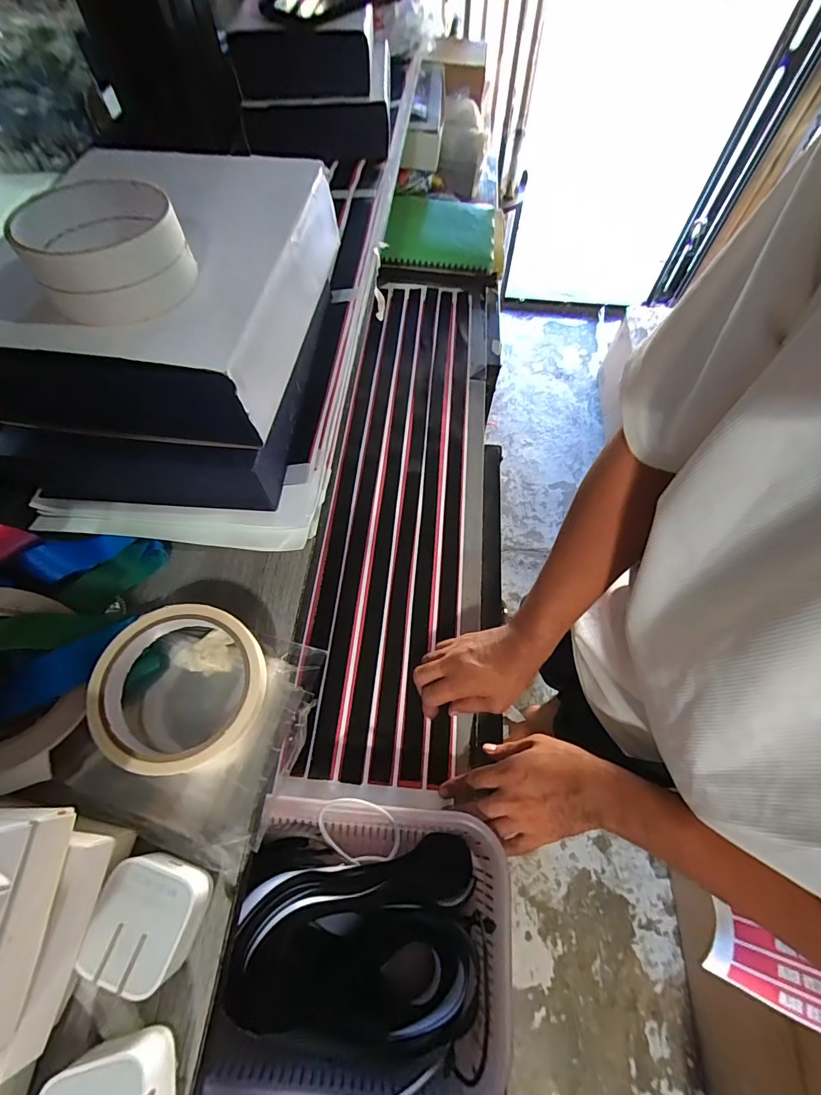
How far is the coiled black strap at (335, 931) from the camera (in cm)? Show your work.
Endpoints: (227, 961), (478, 961)
Real size ≈ 23.4 cm
Apparent size = 478 - 227 = 251 px
Focal length ≈ 430 px
Depth = focal length · real size / apparent size = 430 · 23.4 / 251 = 40.1 cm
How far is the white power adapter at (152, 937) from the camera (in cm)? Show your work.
Endpoints: (171, 855), (114, 996)
Real size ≈ 7.5 cm
Apparent size = √((171 - 114)² + (996 - 855)²) = 152 px
Depth = focal length · real size / apparent size = 430 · 7.5 / 152 = 21.2 cm
